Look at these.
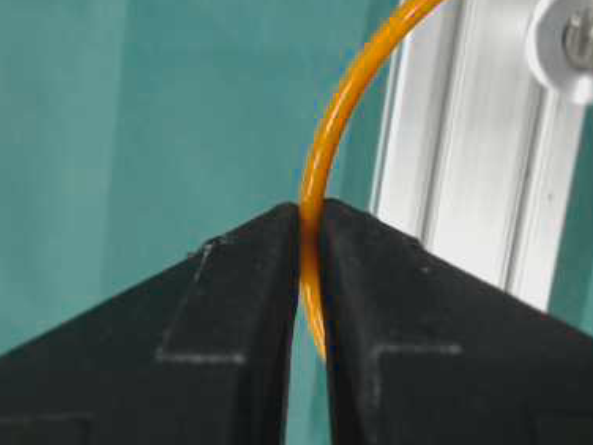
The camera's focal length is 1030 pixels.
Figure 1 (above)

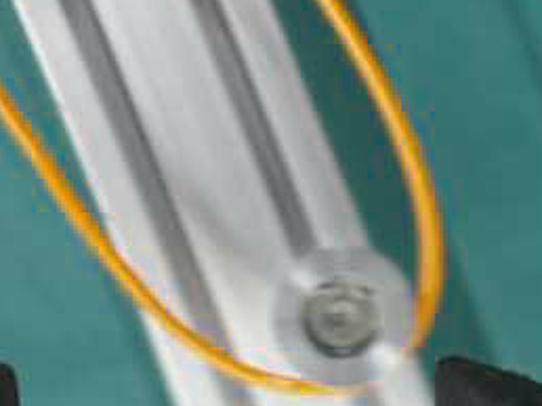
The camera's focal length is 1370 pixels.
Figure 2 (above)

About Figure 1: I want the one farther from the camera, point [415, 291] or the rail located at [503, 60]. The rail located at [503, 60]
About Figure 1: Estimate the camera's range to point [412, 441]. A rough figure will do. ~7 cm
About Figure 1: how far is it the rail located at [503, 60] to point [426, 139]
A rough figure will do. ~3 cm
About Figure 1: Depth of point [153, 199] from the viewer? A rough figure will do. ~34 cm
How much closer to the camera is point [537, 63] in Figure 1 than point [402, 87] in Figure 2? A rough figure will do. 10 cm
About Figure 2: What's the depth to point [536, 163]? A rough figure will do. ~36 cm
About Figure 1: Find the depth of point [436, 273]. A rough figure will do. ~11 cm
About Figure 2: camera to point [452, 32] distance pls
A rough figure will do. ~36 cm
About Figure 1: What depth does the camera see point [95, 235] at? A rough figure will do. ~35 cm
